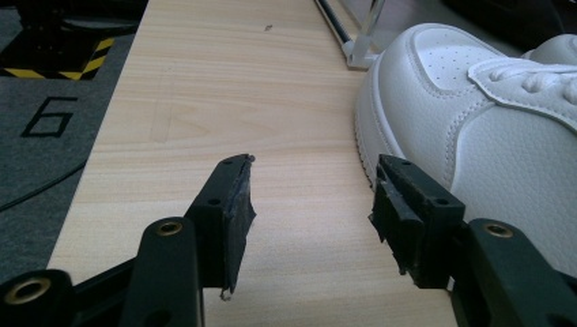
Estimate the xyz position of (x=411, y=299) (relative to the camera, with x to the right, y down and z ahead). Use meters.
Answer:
(0.053, 0.059, 0.127)

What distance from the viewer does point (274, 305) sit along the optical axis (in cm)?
11.7

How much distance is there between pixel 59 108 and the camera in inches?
38.45

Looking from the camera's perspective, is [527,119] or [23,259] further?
[23,259]

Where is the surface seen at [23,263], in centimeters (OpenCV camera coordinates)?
(-59.0, 22.3, 65.4)

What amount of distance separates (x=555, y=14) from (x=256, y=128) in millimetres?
332

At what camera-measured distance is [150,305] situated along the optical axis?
0.153 ft

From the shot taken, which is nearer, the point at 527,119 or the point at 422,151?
the point at 527,119

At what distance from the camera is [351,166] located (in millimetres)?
174

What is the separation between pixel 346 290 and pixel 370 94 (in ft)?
0.37

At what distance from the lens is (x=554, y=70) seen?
12.4 centimetres

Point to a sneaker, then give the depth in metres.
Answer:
[478,130], 0.120 metres

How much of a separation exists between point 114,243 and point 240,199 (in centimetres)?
7.6

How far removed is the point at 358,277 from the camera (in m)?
0.13

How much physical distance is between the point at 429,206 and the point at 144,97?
0.18 meters

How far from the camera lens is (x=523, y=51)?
31.8 centimetres

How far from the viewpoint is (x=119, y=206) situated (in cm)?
13.5

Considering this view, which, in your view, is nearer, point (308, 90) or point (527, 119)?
point (527, 119)
